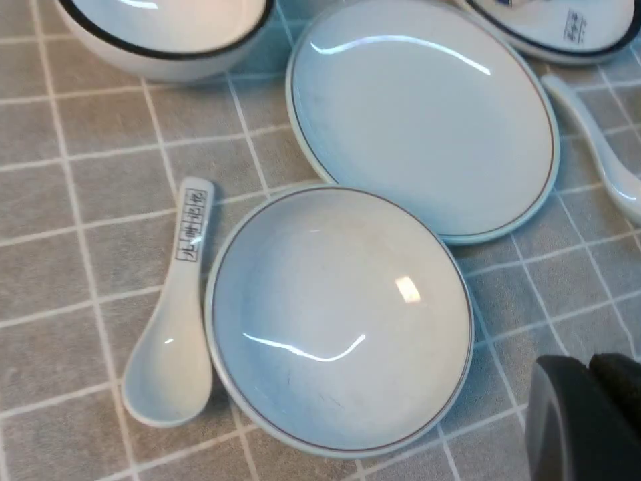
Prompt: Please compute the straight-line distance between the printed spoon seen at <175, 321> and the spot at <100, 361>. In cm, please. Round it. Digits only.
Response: 4

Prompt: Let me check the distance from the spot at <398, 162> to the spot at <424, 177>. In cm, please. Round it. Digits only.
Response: 2

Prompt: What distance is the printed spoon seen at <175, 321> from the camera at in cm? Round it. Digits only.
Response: 29

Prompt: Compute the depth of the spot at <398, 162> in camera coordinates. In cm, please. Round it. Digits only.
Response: 36

